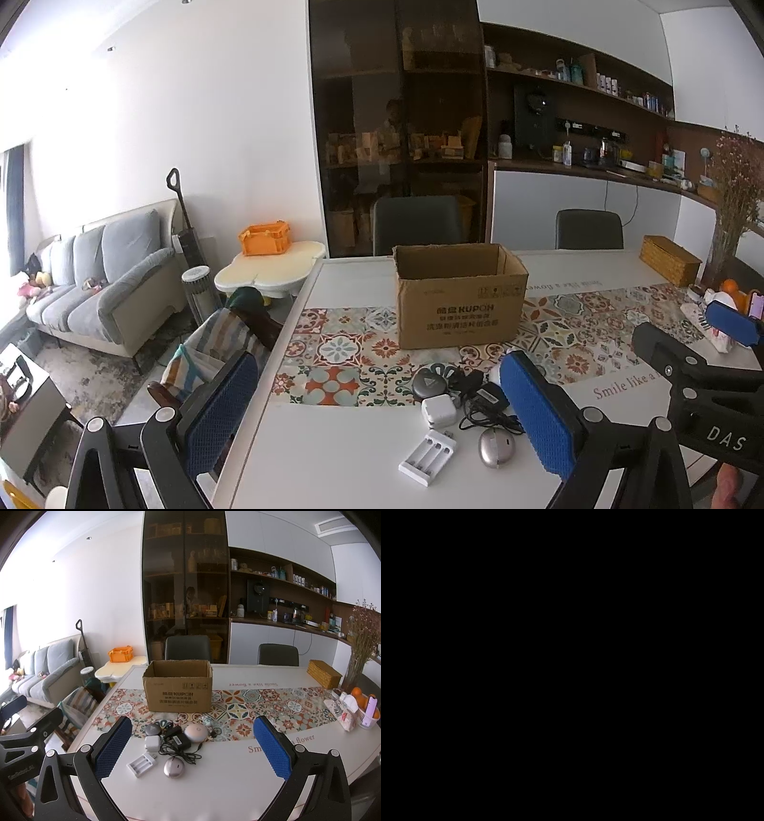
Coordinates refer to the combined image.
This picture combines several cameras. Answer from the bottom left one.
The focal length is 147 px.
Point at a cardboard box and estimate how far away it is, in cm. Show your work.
Position in the image: (177, 687)
Endpoints: (143, 686), (212, 686)
Apparent size = 212 - 143 = 69 px
Real size ≈ 22.9 cm
Depth = focal length · real size / apparent size = 147 · 22.9 / 69 = 48.8 cm
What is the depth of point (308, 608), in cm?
137.4
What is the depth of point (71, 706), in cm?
47.4
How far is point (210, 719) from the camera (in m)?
0.466
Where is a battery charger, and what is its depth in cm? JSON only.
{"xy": [141, 766], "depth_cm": 32.4}
